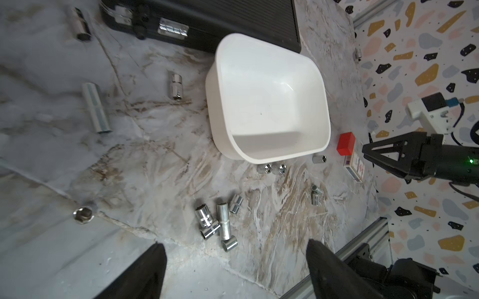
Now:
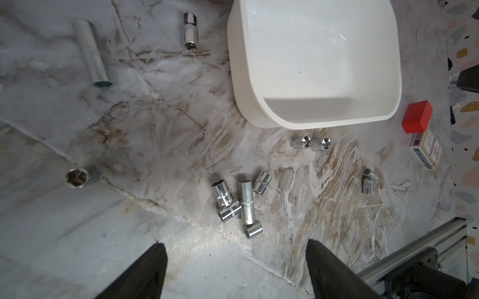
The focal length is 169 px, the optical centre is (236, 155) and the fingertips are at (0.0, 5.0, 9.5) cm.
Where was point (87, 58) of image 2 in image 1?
[92, 112]
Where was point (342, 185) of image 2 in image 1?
[297, 200]
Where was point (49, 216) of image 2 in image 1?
[49, 251]
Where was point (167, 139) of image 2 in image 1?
[157, 174]
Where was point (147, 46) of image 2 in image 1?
[140, 98]
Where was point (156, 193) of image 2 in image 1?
[148, 221]
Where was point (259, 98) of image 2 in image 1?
[231, 139]
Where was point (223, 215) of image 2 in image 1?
[205, 234]
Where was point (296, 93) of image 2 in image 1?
[259, 130]
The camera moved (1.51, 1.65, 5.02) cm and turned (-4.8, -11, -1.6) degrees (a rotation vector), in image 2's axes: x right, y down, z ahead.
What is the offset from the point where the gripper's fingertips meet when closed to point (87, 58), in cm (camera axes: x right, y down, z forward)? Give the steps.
In image 1: (92, 112)
Lens distortion: small
Corrected for the turn = (92, 112) rotated by (4.8, 11, 1.6) degrees = (139, 100)
Shift in x = 139 - 87 = 52 px
Pixels from centre = 139 - 236 = -97 px
Depth = (focal length × move right - pixels from centre × move ahead) / shift = (169 × 1.51 - (-97) × 5.02) / 52 = (255.19 - (-486.94)) / 52 = 742.13 / 52 = 14.3 cm
Right of the camera ≈ -12.7 cm
Down from the camera ≈ -7.8 cm
From the fingertips = (right, down, depth) - fingertips = (-12.7, -7.8, 14.3) - (0.0, 5.0, 9.5) = (-12.7, -12.8, 4.8) cm
Between the fingers? no
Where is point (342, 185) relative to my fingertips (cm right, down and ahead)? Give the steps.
In image 1: (297, 200)
Lens distortion: small
Corrected for the turn = (297, 200) rotated by (4.8, 11, 1.6) degrees = (334, 191)
Shift in x = 334 - 342 = -8 px, too small to triangulate
Depth by eye ≈ 28.5 cm
Right of the camera ≈ 18.0 cm
Down from the camera ≈ 4.8 cm
From the fingertips = (right, down, depth) - fingertips = (18.0, 4.8, 28.5) - (0.0, 5.0, 9.5) = (18.0, -0.2, 19.0) cm
Between the fingers? no
